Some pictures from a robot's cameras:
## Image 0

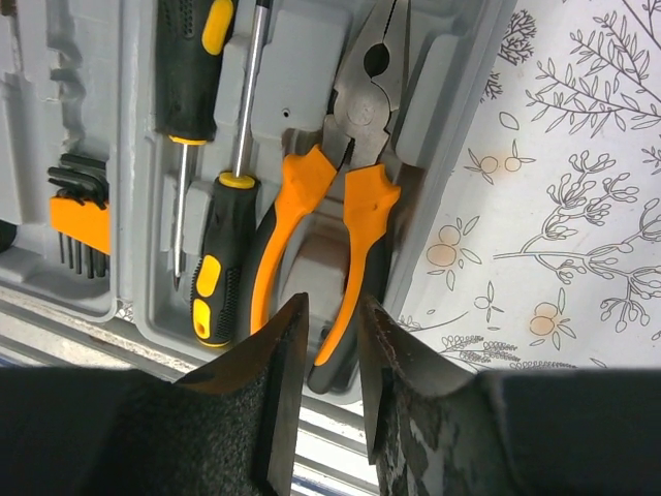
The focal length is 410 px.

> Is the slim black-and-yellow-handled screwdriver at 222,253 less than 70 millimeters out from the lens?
no
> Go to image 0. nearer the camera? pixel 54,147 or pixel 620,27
pixel 620,27
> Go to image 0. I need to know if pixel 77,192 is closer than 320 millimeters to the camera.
yes
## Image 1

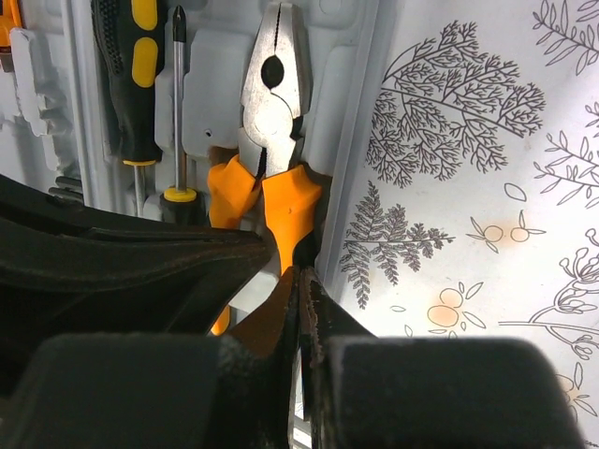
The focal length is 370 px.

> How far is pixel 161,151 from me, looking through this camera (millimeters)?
164 millimeters
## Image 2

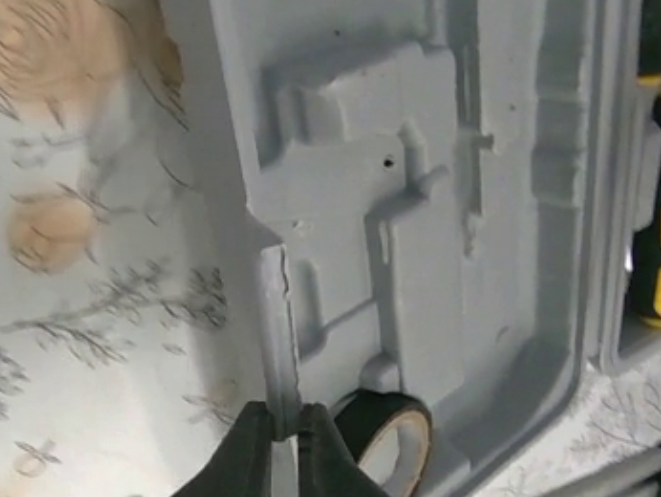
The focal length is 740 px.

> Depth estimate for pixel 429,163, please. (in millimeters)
190 millimeters
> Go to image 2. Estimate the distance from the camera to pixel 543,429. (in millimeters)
247 millimeters
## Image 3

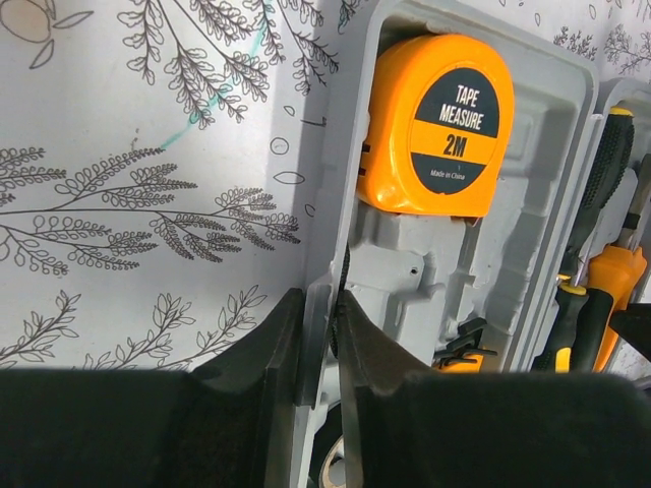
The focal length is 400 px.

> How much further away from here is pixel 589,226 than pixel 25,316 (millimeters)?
87 millimeters
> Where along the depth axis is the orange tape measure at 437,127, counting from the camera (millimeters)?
124 millimeters
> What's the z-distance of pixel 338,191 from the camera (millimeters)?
122 millimeters
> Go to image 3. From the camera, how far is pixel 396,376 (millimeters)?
72 millimeters
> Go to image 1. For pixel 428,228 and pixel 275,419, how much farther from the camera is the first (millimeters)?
88 millimeters
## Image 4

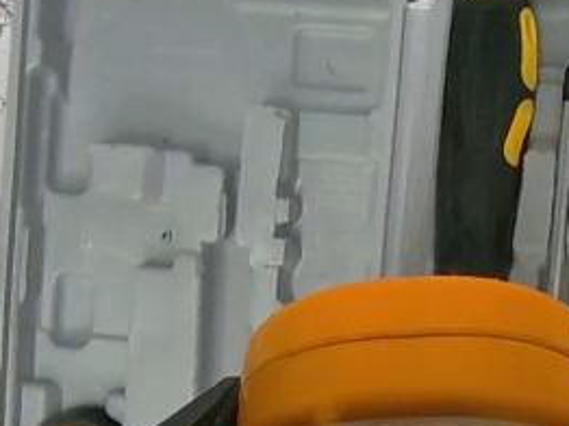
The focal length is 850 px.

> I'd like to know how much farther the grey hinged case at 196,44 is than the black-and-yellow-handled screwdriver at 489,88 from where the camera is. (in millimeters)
60 millimeters
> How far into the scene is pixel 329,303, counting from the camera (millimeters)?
121 millimeters
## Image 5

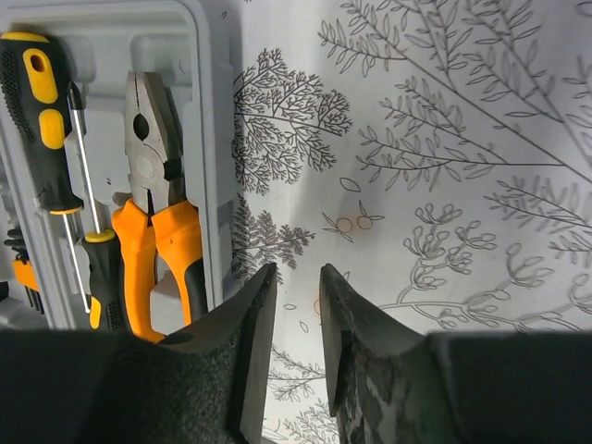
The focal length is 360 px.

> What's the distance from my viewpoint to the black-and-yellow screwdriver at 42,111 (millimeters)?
166 millimeters
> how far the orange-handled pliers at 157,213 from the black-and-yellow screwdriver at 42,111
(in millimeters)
73 millimeters
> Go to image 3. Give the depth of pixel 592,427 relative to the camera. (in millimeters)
31 millimeters
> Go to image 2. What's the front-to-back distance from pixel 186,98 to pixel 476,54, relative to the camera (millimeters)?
37 millimeters
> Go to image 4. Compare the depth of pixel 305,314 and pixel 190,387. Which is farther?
pixel 190,387
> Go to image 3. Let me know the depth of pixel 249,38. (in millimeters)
114 millimeters
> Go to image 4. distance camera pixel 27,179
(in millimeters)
296 millimeters
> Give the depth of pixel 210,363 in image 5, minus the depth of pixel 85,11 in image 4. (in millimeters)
-255 millimeters
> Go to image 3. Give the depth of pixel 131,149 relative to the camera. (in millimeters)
108 millimeters
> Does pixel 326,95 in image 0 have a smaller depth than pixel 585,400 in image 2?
yes
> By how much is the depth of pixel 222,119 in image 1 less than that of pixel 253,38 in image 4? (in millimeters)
141 millimeters
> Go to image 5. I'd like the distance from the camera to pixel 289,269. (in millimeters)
171 millimeters
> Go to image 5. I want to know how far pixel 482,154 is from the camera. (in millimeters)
124 millimeters
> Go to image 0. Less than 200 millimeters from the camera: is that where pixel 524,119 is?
yes
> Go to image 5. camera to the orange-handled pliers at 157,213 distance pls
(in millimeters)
163 millimeters
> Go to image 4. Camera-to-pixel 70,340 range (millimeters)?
299 millimeters
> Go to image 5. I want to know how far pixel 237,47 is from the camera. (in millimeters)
145 millimeters
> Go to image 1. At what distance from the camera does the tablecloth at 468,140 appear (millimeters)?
131 millimeters
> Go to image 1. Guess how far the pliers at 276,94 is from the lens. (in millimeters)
130 millimeters
